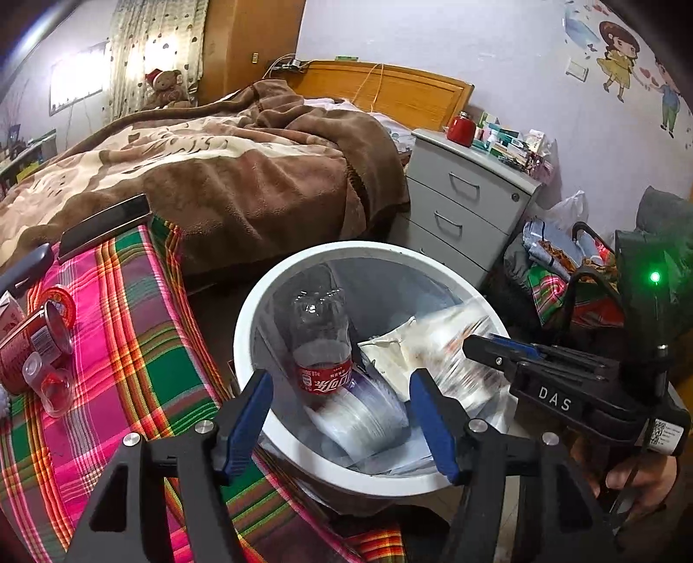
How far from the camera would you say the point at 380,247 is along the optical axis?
27.6cm

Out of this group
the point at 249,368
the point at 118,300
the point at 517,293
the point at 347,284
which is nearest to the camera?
the point at 249,368

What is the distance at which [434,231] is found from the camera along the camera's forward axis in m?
0.782

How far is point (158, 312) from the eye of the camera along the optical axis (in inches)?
7.28

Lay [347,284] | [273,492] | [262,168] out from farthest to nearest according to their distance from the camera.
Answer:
[262,168]
[347,284]
[273,492]

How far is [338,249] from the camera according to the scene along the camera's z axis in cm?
26.5

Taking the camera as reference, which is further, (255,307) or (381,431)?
(381,431)

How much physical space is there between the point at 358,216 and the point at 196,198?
1.365ft

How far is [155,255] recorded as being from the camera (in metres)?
0.238

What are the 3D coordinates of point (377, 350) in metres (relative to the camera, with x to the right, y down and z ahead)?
(0.037, 0.049, 0.279)

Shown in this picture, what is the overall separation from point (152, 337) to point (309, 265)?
0.156 meters

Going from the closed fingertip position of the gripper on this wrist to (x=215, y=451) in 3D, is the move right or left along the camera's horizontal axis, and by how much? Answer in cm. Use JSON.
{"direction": "left", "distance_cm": 3.8}

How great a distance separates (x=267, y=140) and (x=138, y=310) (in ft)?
2.426

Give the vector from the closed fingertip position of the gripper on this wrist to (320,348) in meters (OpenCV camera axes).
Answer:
(-0.020, 0.005, 0.106)

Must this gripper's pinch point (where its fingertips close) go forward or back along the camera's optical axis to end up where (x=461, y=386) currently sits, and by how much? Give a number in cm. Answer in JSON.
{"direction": "forward", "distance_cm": 5.4}

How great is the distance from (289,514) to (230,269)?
52.9 cm

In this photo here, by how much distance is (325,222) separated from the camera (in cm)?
67.3

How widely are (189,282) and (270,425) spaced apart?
468mm

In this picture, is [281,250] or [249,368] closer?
[249,368]

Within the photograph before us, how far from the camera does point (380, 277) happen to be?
0.292m

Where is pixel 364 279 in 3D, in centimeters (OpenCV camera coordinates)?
(2.4, -2.7, 29.3)

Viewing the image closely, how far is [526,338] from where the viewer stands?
0.447m

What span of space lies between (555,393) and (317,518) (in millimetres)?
145

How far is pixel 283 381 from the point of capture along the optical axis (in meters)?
0.230

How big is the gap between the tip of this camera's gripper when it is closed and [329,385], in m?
0.127

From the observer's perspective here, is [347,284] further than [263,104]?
No

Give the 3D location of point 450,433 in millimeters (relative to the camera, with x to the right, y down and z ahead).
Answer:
(34, 41, 72)
